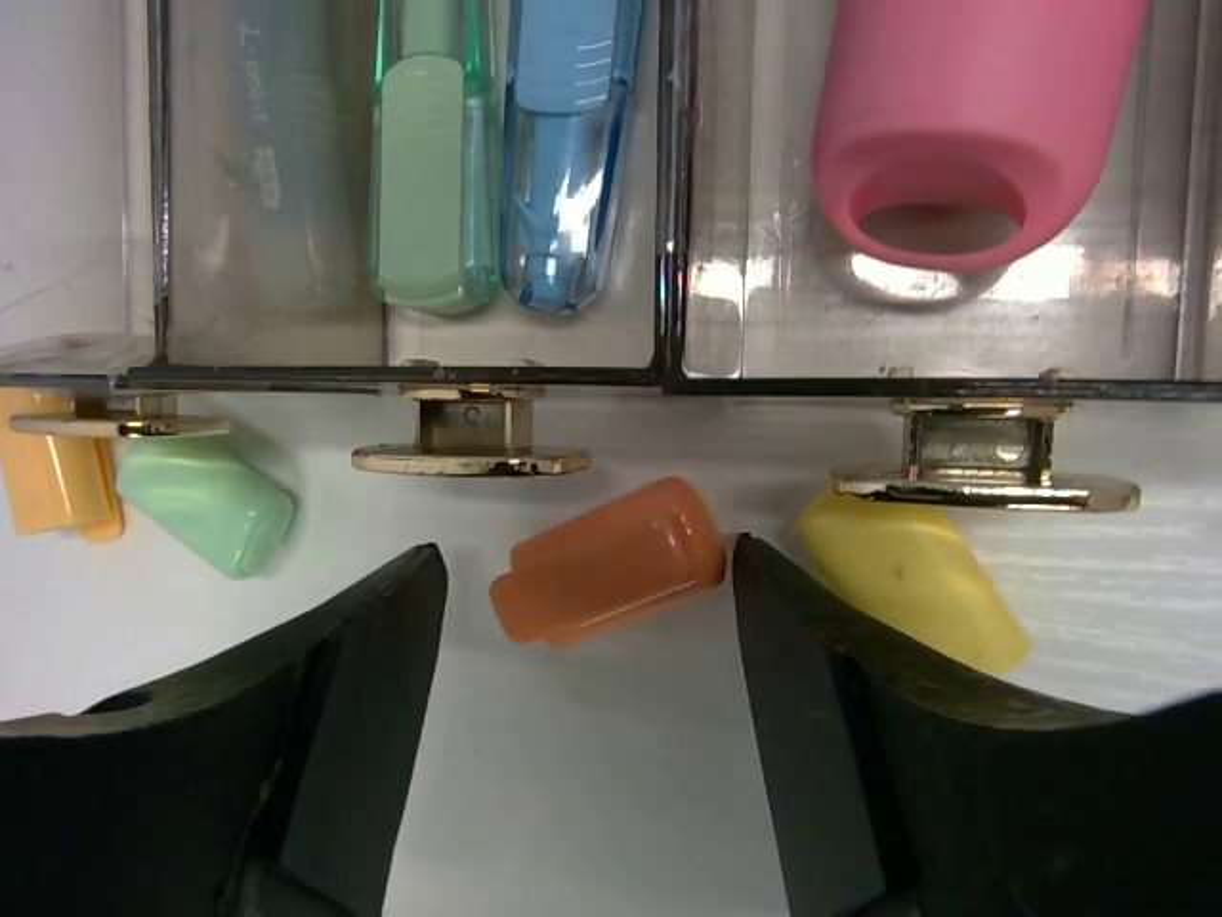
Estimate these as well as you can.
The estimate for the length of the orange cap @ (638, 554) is 4.7 centimeters.
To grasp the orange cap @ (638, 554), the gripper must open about 2.3 centimeters.
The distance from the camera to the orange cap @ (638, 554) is 14.5 centimeters.
